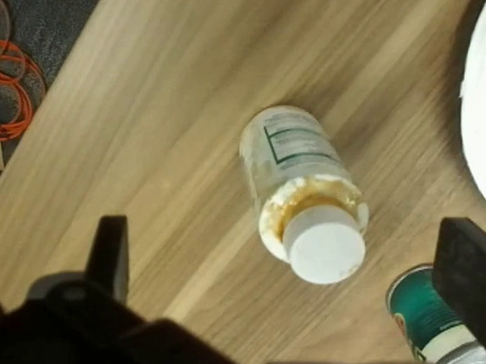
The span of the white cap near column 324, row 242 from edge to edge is 1.0 inches.
